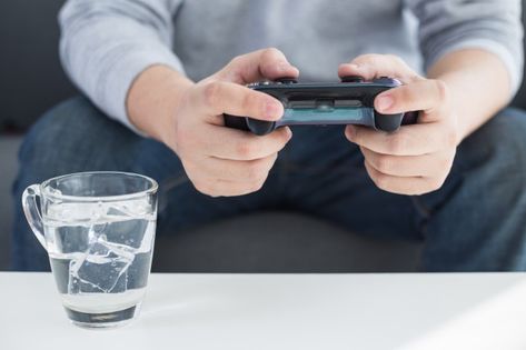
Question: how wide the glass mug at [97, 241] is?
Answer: 84 mm

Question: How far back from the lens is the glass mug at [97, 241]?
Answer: 991 mm

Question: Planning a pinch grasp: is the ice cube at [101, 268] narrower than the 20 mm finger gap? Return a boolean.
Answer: False

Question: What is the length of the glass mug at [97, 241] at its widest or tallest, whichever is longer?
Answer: 120 mm

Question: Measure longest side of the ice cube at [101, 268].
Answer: 56 mm

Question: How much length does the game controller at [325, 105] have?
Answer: 147 mm

